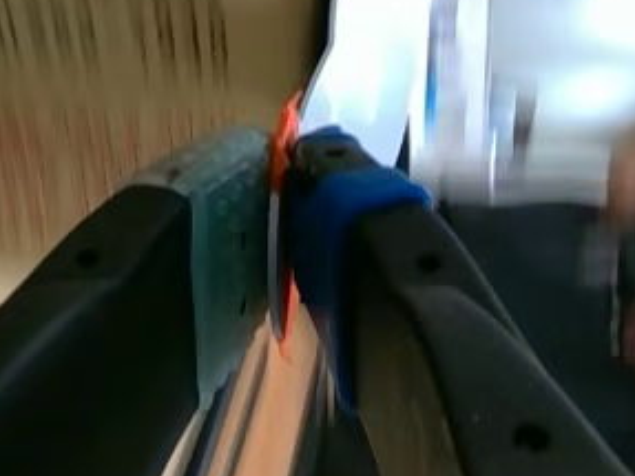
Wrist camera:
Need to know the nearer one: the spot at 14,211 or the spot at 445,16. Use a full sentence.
From the camera's viewpoint, the closer of the spot at 14,211 and the spot at 445,16 is the spot at 14,211.
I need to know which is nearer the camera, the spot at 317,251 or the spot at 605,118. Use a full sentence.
Between the spot at 605,118 and the spot at 317,251, the nearer to the camera turns out to be the spot at 317,251.
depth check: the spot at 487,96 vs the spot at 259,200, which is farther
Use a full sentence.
Of the two, the spot at 487,96 and the spot at 259,200, the farther is the spot at 487,96.
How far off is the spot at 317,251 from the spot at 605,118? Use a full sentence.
The 3D distance between the spot at 605,118 and the spot at 317,251 comes to 112.1 in.
